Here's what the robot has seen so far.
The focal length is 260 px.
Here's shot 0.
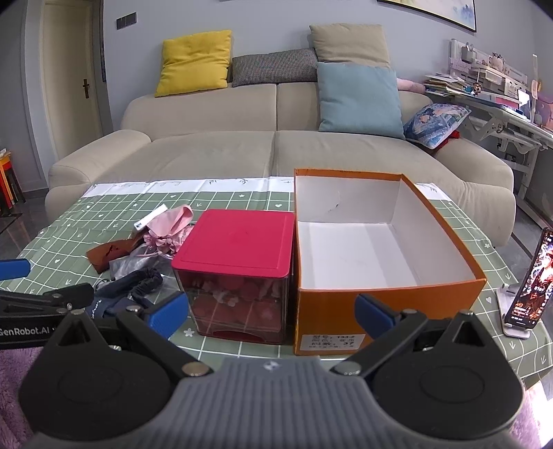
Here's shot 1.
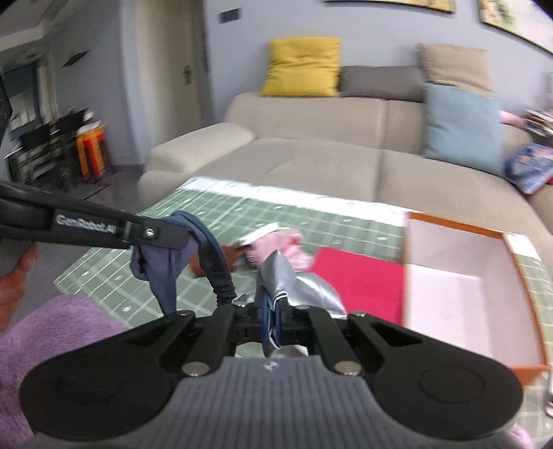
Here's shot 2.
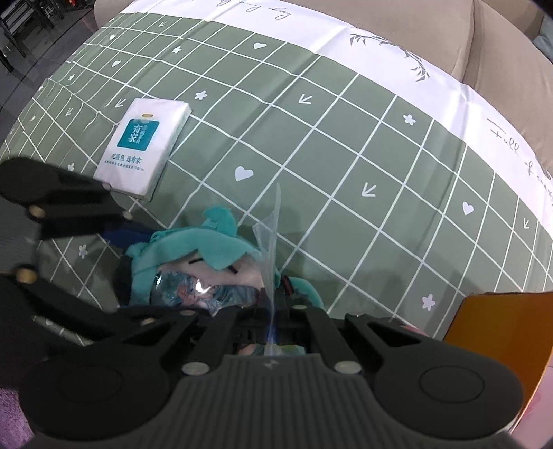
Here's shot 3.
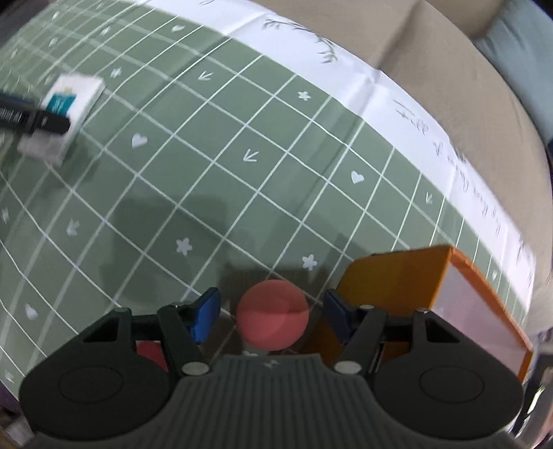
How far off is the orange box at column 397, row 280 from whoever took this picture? 144 mm
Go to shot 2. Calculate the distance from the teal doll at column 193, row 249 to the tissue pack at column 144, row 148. 119 mm
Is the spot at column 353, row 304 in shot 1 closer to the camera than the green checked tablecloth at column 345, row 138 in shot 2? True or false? False
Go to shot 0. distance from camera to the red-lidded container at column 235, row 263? 240 mm
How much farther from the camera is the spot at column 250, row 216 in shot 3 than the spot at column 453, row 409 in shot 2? 174 mm
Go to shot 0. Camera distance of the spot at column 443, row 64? 1124 mm
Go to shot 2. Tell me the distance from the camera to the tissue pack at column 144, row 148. 197 mm
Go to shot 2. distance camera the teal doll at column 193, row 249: 145 mm
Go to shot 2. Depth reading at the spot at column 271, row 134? 214 mm
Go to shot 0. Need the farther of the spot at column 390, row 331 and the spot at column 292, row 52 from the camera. The spot at column 292, row 52
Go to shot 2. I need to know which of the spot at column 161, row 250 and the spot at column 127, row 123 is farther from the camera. The spot at column 127, row 123
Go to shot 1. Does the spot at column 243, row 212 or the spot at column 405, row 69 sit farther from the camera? The spot at column 405, row 69
